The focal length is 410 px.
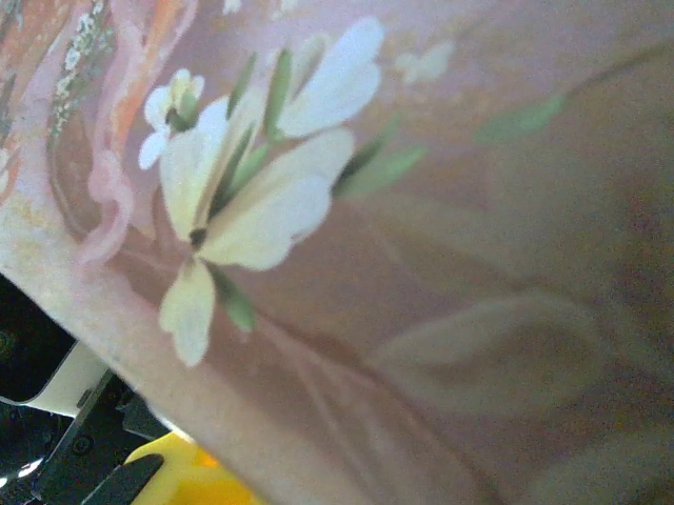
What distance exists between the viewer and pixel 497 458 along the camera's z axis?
61 mm
